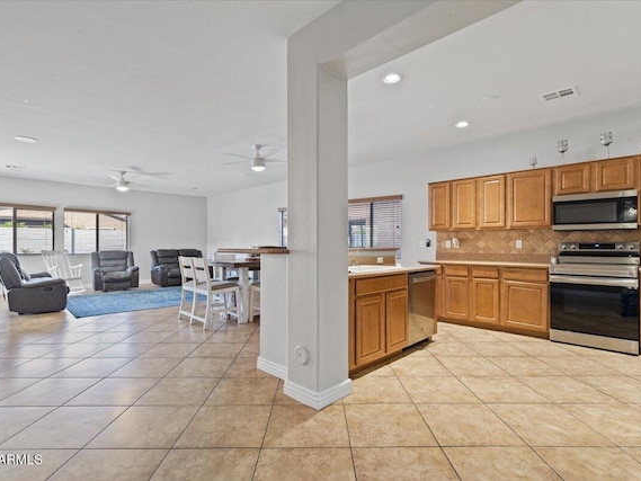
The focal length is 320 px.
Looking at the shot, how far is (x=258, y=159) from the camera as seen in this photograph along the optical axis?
17.1 ft

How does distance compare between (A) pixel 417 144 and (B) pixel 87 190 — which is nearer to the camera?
(A) pixel 417 144

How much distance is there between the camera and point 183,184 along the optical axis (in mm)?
8133

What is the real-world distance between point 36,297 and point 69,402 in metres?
3.91

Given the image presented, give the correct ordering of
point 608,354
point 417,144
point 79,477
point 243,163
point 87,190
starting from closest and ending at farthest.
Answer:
point 79,477, point 608,354, point 417,144, point 243,163, point 87,190

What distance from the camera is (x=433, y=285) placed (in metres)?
3.59

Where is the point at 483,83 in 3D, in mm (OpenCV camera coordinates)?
(1537, -1472, 3028)

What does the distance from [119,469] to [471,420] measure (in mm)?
2003

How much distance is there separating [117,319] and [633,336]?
246 inches

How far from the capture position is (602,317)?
3343 millimetres

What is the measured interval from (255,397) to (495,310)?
3.19 metres

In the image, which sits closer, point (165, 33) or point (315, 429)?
point (315, 429)

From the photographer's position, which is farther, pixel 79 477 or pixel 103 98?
pixel 103 98

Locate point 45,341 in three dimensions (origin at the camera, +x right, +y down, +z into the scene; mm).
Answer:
(-3112, 1149, 3659)

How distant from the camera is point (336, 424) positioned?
2.01 m

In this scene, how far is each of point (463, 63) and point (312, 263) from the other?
83.1 inches

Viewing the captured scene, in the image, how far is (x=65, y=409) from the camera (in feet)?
7.14

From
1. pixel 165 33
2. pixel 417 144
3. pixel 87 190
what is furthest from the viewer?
pixel 87 190

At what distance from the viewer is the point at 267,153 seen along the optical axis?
5416 mm

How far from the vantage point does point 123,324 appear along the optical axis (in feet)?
14.4

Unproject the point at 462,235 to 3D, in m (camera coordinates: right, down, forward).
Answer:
(2.16, -0.07, 4.89)

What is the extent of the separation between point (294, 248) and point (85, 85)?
2.62 metres

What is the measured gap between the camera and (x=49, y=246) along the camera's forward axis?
757cm
